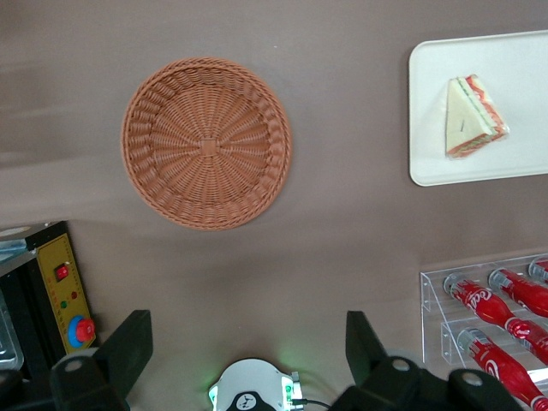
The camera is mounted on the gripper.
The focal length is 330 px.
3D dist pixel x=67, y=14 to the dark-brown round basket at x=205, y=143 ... 311 millimetres
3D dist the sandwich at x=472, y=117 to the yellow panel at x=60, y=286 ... 781 millimetres
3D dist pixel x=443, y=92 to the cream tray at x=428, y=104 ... 34 millimetres
